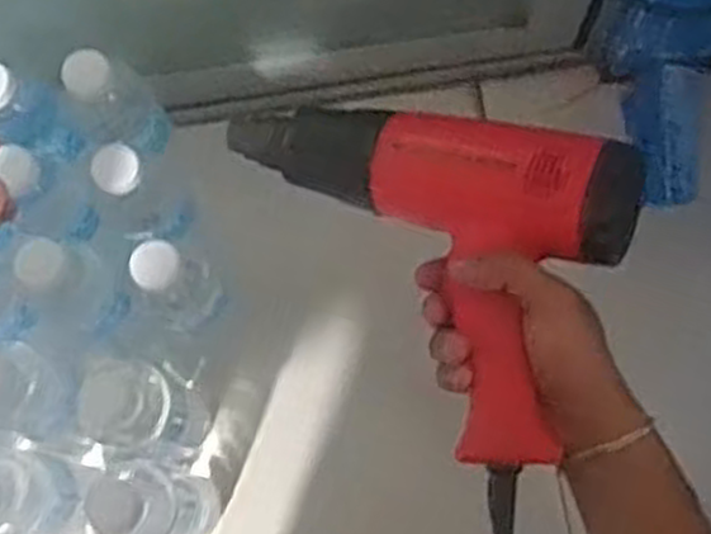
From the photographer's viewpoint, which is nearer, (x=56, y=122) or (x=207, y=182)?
(x=56, y=122)

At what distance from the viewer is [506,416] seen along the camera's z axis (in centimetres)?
53.8

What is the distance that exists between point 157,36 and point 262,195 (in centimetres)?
15.4

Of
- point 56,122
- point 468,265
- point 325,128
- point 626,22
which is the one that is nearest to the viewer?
point 468,265

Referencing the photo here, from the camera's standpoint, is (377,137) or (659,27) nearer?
(377,137)

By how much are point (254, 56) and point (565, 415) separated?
1.457 ft

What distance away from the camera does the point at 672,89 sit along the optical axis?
0.849m

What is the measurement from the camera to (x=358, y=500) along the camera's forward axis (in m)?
0.796

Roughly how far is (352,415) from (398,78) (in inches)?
11.60

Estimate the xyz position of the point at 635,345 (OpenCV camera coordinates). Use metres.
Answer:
(0.252, 0.071, 0.864)

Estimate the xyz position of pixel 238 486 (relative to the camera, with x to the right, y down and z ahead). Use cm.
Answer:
(-9.4, 17.7, 79.5)

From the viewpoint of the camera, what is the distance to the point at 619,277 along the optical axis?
88.0 centimetres

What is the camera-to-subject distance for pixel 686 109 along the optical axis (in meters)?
0.853

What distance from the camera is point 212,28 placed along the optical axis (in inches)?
32.64

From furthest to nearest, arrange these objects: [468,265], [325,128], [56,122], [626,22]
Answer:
[626,22], [56,122], [325,128], [468,265]

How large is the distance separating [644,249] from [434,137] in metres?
0.381

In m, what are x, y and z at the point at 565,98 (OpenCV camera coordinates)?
(0.192, -0.154, 0.874)

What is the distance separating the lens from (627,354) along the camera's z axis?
2.836 feet

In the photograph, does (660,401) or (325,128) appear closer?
(325,128)

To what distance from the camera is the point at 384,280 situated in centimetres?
81.1

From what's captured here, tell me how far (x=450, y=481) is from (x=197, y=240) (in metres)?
0.288

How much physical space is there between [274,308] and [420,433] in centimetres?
16.0

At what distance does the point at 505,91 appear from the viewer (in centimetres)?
87.5
